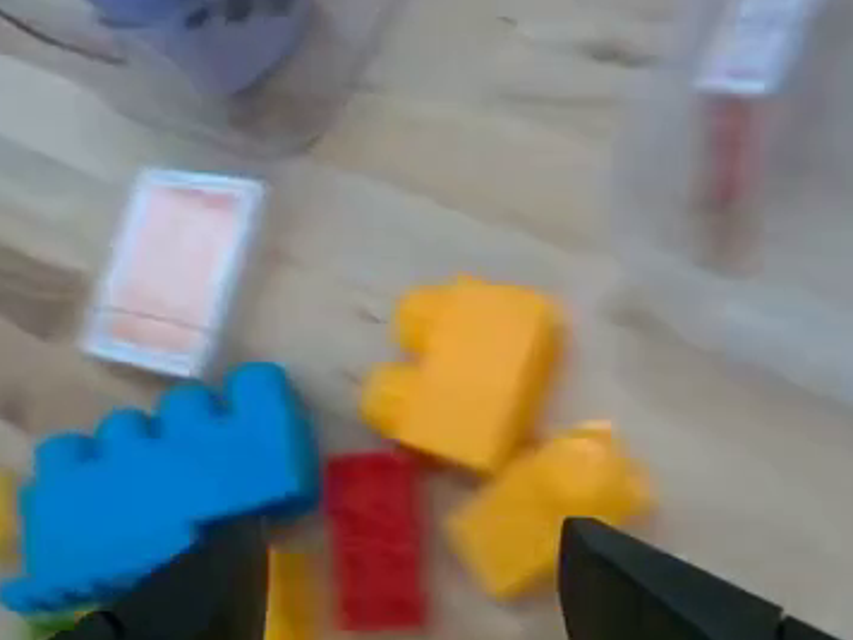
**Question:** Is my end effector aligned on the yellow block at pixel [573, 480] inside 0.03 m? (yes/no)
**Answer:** No

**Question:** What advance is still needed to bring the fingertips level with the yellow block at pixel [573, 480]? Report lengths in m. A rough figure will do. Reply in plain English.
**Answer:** 0.11 m more.

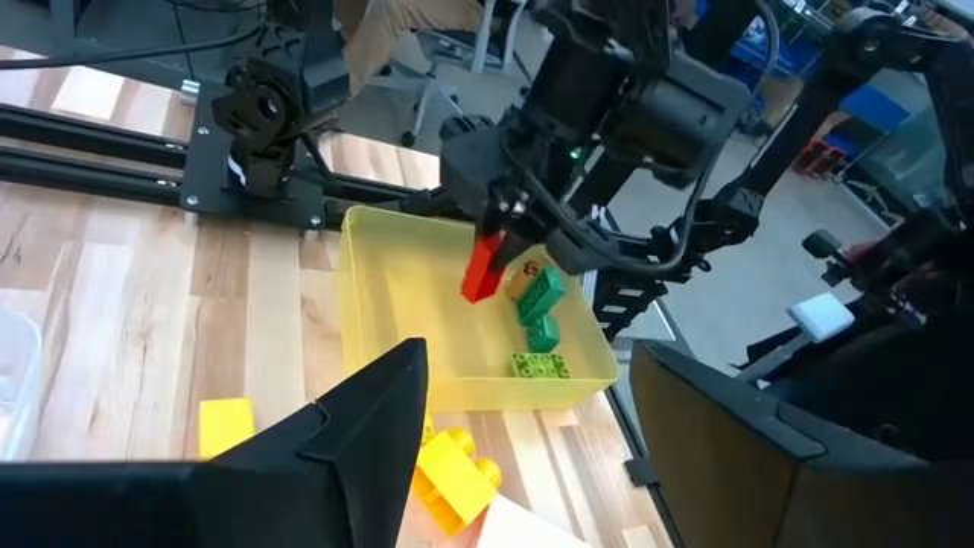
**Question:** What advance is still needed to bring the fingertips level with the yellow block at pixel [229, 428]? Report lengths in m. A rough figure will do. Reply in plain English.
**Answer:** 0.17 m more.

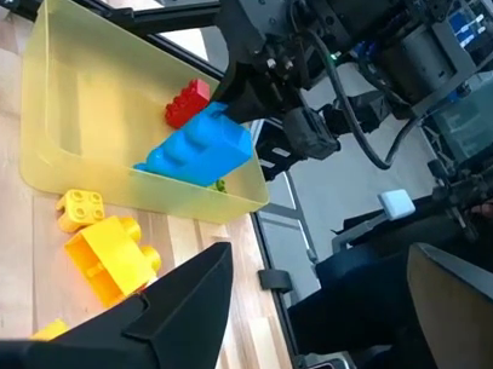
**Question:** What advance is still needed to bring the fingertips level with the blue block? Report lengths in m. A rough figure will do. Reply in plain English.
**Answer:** 0.25 m more.

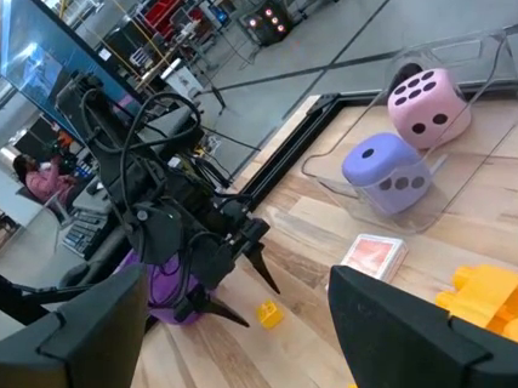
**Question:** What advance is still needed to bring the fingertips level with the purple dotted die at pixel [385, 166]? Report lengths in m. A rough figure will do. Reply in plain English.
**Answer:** 0.38 m more.

